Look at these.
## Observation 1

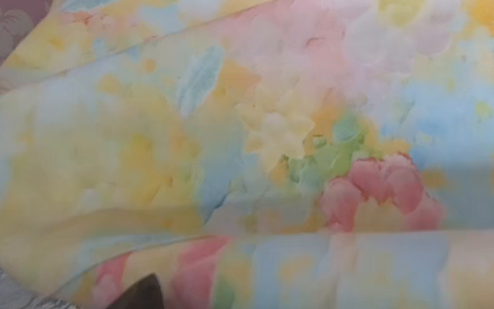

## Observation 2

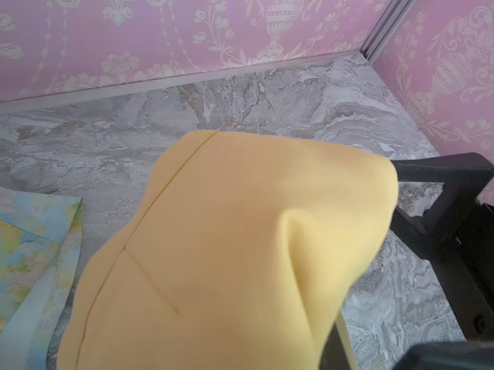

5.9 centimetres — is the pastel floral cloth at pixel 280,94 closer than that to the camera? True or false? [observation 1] false
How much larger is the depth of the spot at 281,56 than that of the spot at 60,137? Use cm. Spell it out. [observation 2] nineteen centimetres
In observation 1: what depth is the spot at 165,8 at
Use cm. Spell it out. eighteen centimetres
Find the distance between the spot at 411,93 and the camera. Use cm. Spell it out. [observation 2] seventy centimetres
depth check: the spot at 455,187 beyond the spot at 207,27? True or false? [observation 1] false
